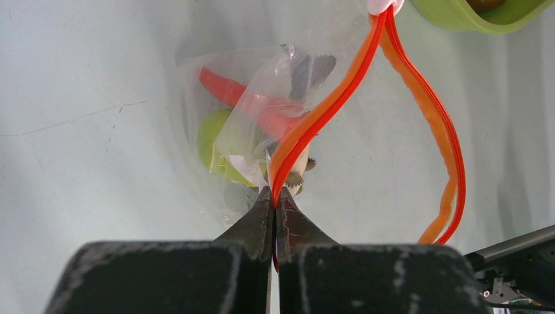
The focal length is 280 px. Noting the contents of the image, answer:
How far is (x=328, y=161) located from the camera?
1.164ft

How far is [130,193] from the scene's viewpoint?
1.020 ft

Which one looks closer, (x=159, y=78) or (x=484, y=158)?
(x=159, y=78)

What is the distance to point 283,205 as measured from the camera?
0.113m

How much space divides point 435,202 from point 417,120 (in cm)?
12.2

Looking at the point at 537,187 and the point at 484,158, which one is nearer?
the point at 484,158

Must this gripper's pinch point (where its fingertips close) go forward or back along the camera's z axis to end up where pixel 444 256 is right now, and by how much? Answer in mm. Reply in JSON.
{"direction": "back", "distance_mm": 116}

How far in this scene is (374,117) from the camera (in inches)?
14.15

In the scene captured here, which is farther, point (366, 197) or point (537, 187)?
point (537, 187)

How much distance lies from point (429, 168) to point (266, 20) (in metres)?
0.288

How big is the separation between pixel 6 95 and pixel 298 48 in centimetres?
30.1

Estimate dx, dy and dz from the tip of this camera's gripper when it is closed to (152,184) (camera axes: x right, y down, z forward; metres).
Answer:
(-0.140, 0.012, 0.165)

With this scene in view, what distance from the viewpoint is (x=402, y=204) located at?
387 millimetres

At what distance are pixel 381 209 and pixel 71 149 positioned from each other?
0.377m

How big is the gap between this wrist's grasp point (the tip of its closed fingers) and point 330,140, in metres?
0.216

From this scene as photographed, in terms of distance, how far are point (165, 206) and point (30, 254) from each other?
0.479 feet

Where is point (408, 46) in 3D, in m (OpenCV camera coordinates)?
(0.163, -0.141, 0.355)

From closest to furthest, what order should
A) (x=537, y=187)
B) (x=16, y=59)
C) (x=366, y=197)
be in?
(x=16, y=59)
(x=366, y=197)
(x=537, y=187)

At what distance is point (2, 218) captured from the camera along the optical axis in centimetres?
28.8

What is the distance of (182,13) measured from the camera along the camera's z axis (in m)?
0.296

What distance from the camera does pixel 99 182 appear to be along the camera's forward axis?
0.993ft

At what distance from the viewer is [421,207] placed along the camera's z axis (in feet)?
1.293

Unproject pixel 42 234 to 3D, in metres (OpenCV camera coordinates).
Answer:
(-0.253, 0.083, 0.298)

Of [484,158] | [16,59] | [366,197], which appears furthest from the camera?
[484,158]

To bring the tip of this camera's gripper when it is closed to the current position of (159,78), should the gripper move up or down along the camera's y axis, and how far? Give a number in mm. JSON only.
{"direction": "up", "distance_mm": 103}

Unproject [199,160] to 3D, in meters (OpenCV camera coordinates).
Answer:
(-0.091, 0.004, 0.322)

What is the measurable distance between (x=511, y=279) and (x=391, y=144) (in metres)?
0.301
